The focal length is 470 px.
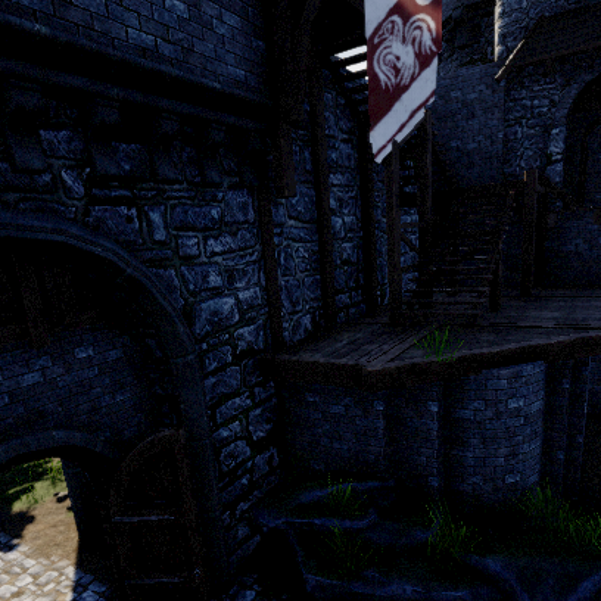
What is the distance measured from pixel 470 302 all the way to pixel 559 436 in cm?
318

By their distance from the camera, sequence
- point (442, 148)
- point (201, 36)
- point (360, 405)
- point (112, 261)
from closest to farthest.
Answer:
point (112, 261)
point (201, 36)
point (360, 405)
point (442, 148)

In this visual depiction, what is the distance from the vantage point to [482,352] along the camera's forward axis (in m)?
8.20

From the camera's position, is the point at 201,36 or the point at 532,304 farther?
the point at 532,304

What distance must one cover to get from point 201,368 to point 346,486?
3391 millimetres

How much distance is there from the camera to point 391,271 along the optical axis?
403 inches

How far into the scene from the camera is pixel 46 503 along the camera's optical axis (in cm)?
1179

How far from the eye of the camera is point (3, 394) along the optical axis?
605 cm

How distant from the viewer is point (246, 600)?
7.65 metres

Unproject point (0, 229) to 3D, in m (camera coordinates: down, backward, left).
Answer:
(-0.71, -5.05, 3.13)

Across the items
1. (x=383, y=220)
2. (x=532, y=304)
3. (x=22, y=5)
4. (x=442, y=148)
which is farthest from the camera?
(x=442, y=148)

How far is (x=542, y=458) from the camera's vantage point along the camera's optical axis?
9.31 metres

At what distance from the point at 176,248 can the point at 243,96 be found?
2673 millimetres

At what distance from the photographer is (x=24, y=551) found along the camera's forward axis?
9.72 metres

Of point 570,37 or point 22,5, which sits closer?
point 22,5

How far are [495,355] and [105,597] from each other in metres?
8.45

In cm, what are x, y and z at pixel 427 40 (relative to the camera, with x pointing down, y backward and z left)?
(-351, -711, -176)

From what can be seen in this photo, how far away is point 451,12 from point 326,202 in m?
14.8

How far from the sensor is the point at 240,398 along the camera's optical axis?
8.68 metres

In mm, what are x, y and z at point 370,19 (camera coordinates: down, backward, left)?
(-3971, -7494, -1010)

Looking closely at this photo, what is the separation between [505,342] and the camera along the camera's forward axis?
29.2 feet

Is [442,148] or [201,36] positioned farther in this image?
[442,148]

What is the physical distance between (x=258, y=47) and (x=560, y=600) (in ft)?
31.9
